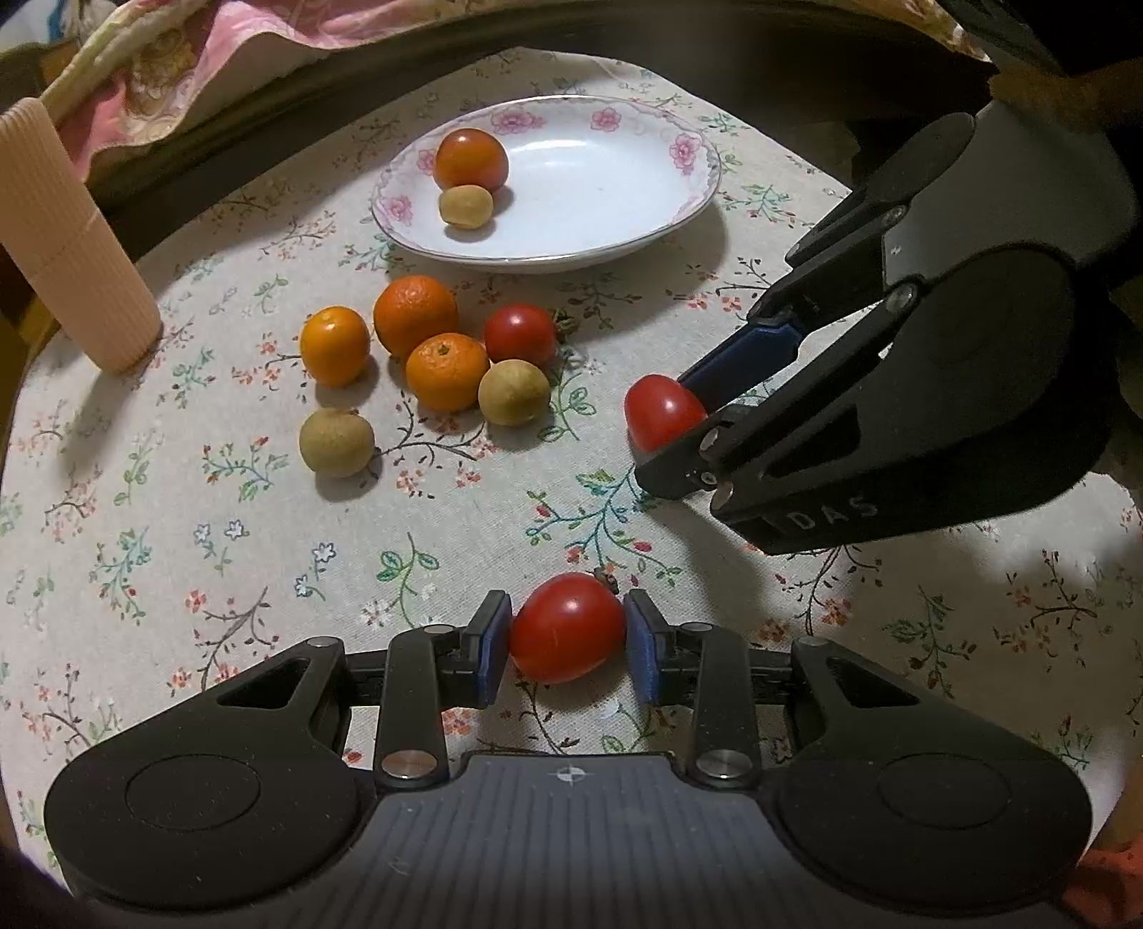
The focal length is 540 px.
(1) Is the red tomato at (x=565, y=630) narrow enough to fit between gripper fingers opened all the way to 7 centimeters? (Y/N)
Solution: Y
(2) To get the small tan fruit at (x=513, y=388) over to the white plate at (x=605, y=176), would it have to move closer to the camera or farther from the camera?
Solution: farther
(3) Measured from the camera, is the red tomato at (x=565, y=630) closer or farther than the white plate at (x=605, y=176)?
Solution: closer
